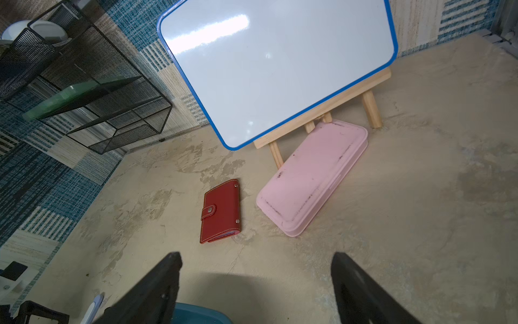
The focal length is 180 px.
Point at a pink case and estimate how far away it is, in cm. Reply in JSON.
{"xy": [294, 195], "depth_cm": 28.0}
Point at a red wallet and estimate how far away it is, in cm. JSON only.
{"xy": [220, 213], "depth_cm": 34.2}
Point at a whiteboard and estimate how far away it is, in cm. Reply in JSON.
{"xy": [265, 57], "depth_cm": 27.2}
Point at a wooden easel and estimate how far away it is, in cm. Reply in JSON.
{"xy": [362, 88], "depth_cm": 27.2}
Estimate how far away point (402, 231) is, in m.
0.221
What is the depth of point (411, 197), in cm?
23.7
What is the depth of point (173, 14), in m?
0.255
